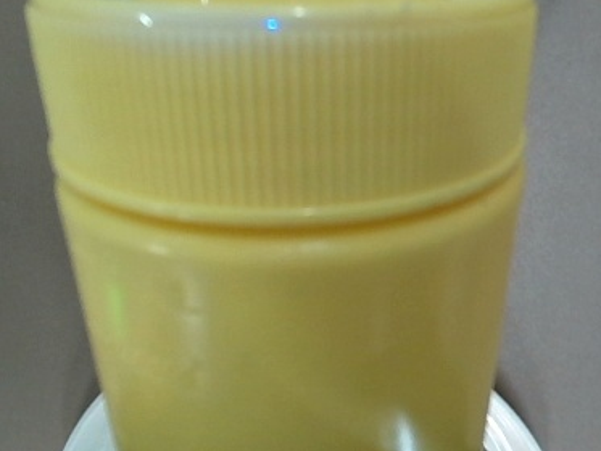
> which of the surface at [29, 445] and the surface at [353, 161] does the camera see from farther away
Tell me briefly.
the surface at [29, 445]
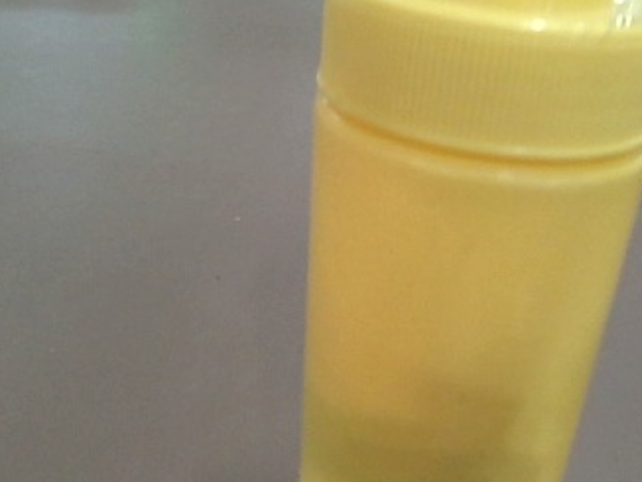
> which of the surface at [621, 73] and the surface at [146, 32] does the camera see from farther away
Tell me briefly.
the surface at [146, 32]
